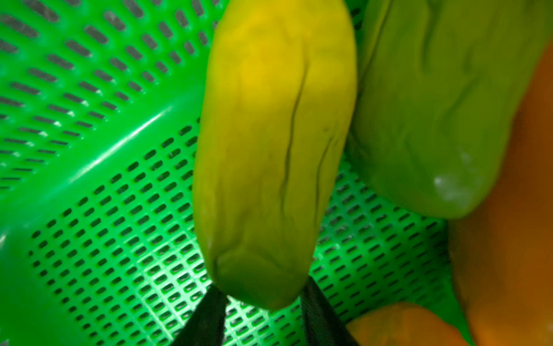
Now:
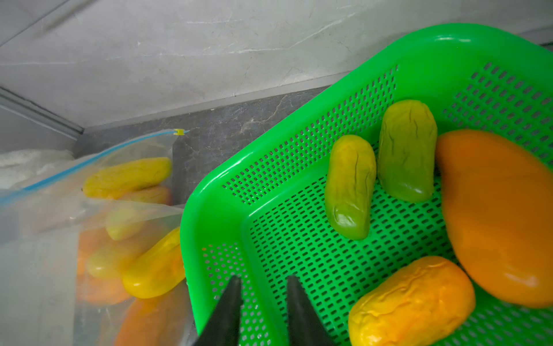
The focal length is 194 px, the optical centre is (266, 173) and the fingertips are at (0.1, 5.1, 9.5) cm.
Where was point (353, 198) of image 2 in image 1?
[274, 230]
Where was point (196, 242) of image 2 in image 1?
out of view
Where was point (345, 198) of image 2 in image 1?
[249, 228]
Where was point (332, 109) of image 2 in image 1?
out of view
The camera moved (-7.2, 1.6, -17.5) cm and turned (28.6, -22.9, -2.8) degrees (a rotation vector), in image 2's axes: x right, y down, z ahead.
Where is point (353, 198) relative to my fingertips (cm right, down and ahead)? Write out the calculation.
Match in image 1: (274, 230)
Lens distortion: small
Without the rotation = (274, 230) rotated by (-28.6, 22.9, 2.8) degrees = (372, 390)
Shift in y = 390 - 198 = 192 px
Pixels from centre = 390 - 173 = 217 px
Depth = (focal length * move down - pixels from centre * move ahead) / shift = (194 * 1.6 - 217 * (-17.5)) / 192 = (310.4 - (-3797.5)) / 192 = 4107.9 / 192 = 21.4 cm
Right of the camera: about 9.6 cm
Down from the camera: about 2.6 cm
Offset = (right, down, depth) - fingertips = (9.6, 2.6, 21.4) - (0.1, 5.1, 9.5) = (9.5, -2.5, 11.9) cm
If I closed now, would that point be between the fingertips? no
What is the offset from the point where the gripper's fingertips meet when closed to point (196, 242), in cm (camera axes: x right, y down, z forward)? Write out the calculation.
Match in image 1: out of view, so can't triangulate
Depth: about 22.6 cm
Right of the camera: about -8.1 cm
Down from the camera: about 7.5 cm
Offset = (right, down, depth) - fingertips = (-8.1, 7.5, 22.6) - (0.1, 5.1, 9.5) = (-8.2, 2.4, 13.1) cm
If I closed now, would that point be between the fingertips? no
